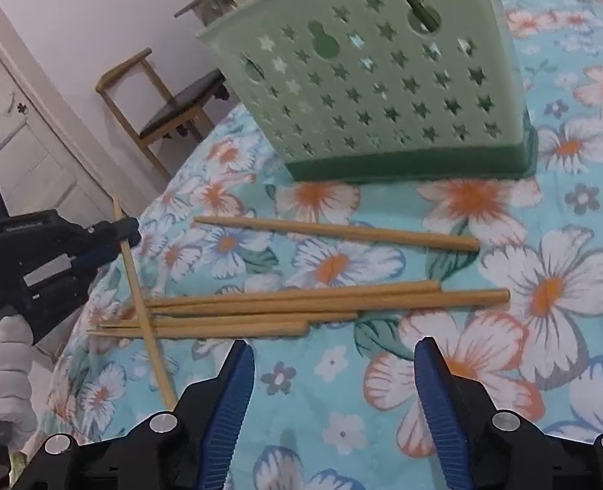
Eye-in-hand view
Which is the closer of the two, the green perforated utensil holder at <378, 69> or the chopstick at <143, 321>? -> green perforated utensil holder
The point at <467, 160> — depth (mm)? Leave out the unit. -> 191
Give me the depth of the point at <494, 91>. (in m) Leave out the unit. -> 0.154
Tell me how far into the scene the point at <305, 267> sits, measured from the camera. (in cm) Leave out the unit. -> 21.0
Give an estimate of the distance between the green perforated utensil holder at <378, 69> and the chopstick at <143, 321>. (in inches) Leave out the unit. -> 8.4
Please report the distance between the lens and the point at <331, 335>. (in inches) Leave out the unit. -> 6.7
